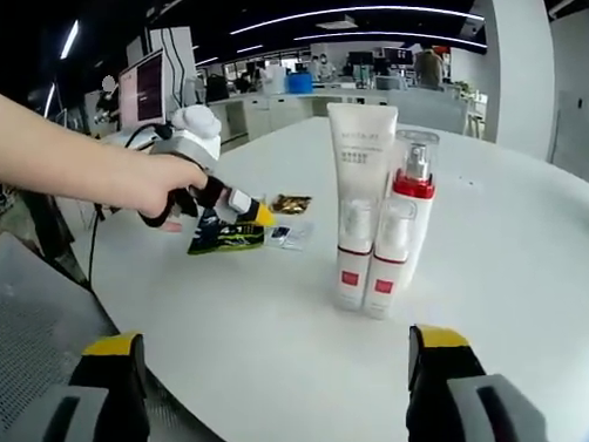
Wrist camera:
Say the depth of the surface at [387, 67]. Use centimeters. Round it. Approximately 375 centimeters.
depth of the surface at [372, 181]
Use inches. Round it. Roughly 8 inches.
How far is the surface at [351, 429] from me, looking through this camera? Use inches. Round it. It's roughly 5 inches from the lens.
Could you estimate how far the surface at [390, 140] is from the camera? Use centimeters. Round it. 19 centimeters, roughly.
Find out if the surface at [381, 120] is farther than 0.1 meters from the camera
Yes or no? Yes.
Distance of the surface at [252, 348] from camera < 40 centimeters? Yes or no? Yes.
